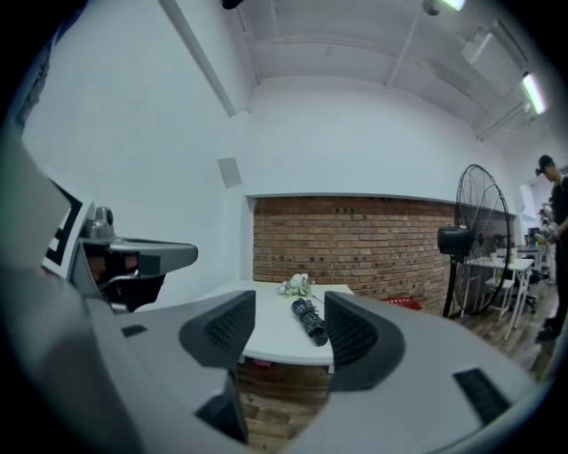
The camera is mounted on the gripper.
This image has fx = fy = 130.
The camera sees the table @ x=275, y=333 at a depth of 0.361 metres.
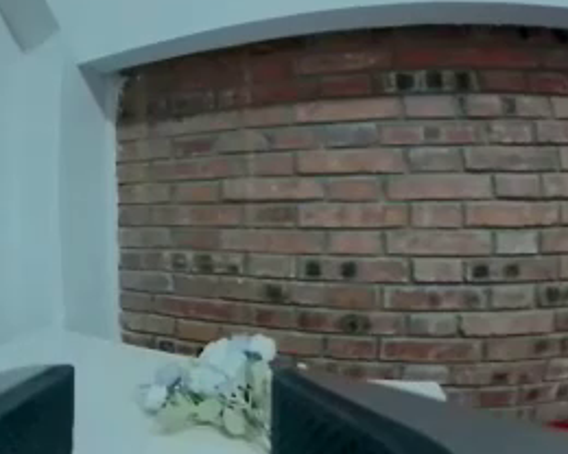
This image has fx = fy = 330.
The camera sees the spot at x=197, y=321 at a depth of 0.793 metres.
